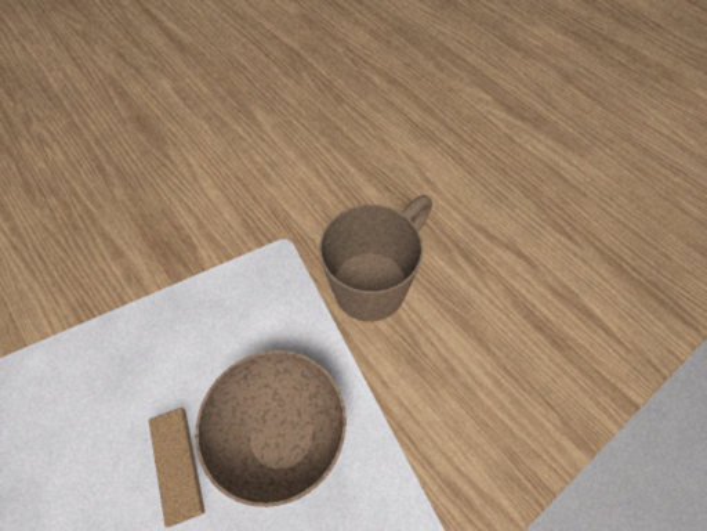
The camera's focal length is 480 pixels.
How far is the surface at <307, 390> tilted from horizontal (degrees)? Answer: Roughly 54°.
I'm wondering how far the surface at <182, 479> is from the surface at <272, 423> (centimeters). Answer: Roughly 6.6 cm.
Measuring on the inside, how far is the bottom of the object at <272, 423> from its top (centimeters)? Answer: Roughly 4.3 cm.
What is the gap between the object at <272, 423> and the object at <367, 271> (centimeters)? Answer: Roughly 5.1 cm.
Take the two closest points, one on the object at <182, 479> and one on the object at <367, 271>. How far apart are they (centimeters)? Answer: Roughly 13.4 cm.
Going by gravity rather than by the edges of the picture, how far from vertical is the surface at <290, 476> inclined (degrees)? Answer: Roughly 41°.
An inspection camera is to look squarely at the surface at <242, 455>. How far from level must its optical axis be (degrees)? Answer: Roughly 42°.
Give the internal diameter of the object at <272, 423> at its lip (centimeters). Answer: Roughly 8.8 cm.
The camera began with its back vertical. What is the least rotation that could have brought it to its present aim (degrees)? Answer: Roughly 61°.
